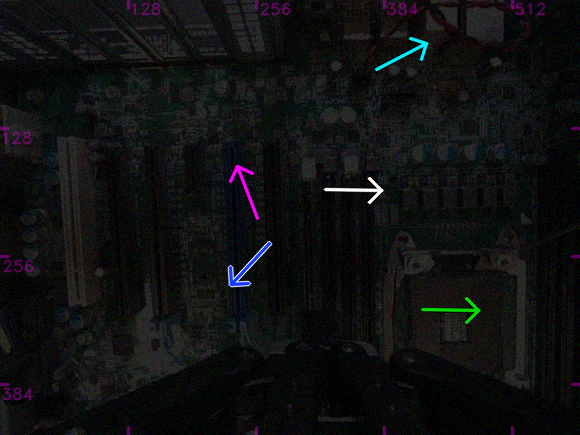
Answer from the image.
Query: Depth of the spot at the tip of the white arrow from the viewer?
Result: Looks like 19.0 cm.
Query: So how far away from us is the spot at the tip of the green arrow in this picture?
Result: It's roughly 19.2 cm from the lens.
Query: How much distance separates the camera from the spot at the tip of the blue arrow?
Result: 18.7 cm from the camera.
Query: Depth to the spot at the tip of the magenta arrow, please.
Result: 18.6 cm or so.
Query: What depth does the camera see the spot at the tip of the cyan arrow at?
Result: It's 17.3 cm away.
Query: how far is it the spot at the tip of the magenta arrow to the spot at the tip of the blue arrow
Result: 6.2 cm or so.
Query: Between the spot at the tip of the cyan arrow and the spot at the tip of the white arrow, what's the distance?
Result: 7.5 cm or so.
